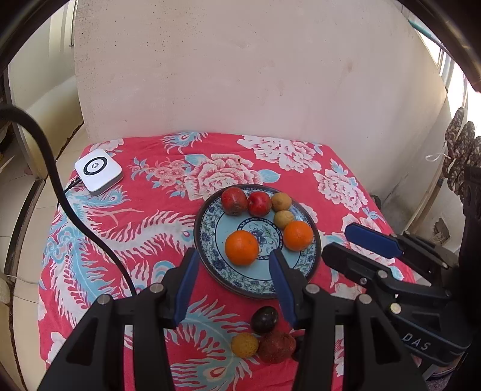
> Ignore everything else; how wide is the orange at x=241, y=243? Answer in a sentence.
The real-world width of the orange at x=241, y=243 is close to 3.2 cm.
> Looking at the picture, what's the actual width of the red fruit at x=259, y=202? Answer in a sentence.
Edge to edge, the red fruit at x=259, y=202 spans 2.7 cm.
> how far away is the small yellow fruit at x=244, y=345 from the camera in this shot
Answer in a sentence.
The range from the camera to the small yellow fruit at x=244, y=345 is 11.7 cm.
